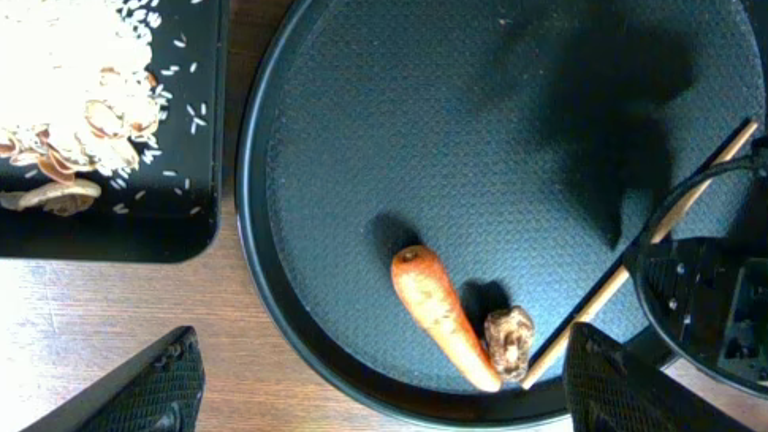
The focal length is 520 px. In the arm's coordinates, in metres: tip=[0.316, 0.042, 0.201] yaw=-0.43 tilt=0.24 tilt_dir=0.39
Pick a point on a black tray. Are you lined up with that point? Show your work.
Black tray: pixel (70, 241)
Where the gripper would land: (327, 127)
Error right in the image ≈ -0.136 m
Error up in the image ≈ -0.054 m
Image right, in the arm's axes = (cos(yaw), sin(yaw)) = (cos(-0.43), sin(-0.43)) = (0.909, -0.417)
Image up, in the arm's axes = (-sin(yaw), cos(yaw)) = (0.417, 0.909)
Move = error right * image right + error up * image up = -0.136 * (0.909, -0.417) + (-0.054) * (0.417, 0.909) = (-0.146, 0.008) m
New position = tip + move = (0.316, 0.042) + (-0.146, 0.008) = (0.170, 0.050) m
Distance to move = sqrt((-0.146)^2 + 0.008^2) = 0.146 m
Lined up (within 0.02 m)? 0.146 >= 0.02, so no
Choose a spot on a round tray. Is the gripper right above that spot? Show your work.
Round tray: pixel (403, 75)
Where the gripper would land: (327, 127)
Error right in the image ≈ 0.043 m
Error up in the image ≈ 0.029 m
Image right, in the arm's axes = (cos(yaw), sin(yaw)) = (cos(-0.43), sin(-0.43)) = (0.909, -0.417)
Image up, in the arm's axes = (-sin(yaw), cos(yaw)) = (0.417, 0.909)
Move = error right * image right + error up * image up = 0.043 * (0.909, -0.417) + 0.029 * (0.417, 0.909) = (0.051, 0.008) m
New position = tip + move = (0.316, 0.042) + (0.051, 0.008) = (0.367, 0.050) m
Distance to move = sqrt(0.051^2 + 0.008^2) = 0.052 m
Lined up (within 0.02 m)? 0.052 >= 0.02, so no
